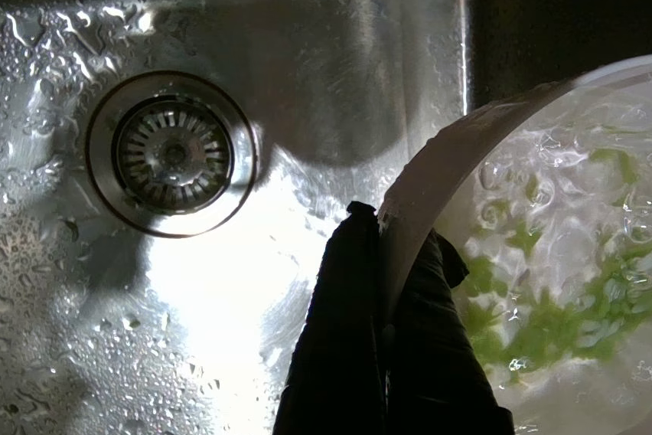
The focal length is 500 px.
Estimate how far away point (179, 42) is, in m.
0.321
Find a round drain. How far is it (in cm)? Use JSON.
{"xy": [169, 136], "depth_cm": 34.0}
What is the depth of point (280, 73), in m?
0.343
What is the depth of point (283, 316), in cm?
40.3
